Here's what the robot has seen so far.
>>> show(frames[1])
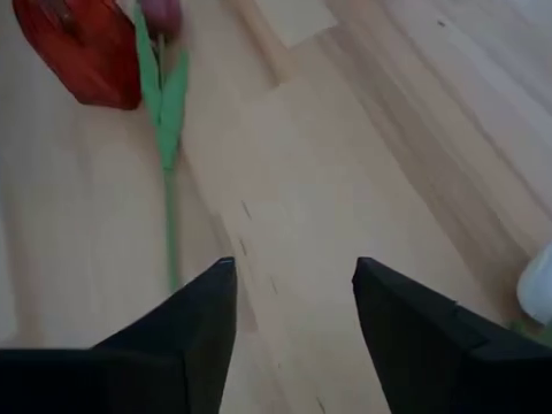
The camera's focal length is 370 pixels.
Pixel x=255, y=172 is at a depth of twenty-three centimetres.
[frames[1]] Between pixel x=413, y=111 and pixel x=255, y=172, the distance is ten centimetres.
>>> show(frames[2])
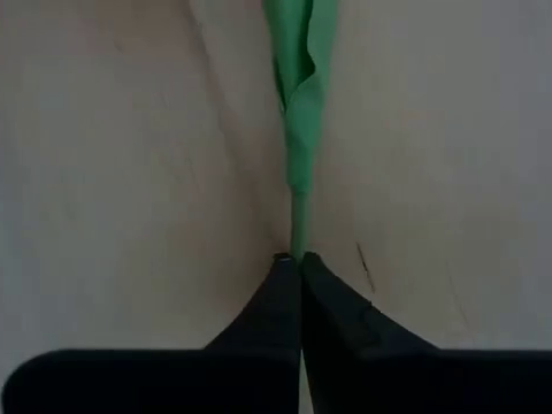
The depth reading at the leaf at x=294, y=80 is ten centimetres.
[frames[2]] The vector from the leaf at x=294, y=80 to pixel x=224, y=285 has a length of six centimetres.
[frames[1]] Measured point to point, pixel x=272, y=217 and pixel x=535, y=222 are fourteen centimetres apart.
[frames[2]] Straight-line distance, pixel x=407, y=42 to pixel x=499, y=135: four centimetres.
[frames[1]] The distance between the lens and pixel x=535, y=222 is nineteen centimetres.
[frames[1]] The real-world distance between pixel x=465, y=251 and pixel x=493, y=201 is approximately three centimetres.
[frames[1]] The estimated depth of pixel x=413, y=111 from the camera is twenty-three centimetres.
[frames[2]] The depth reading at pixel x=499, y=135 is ten centimetres.
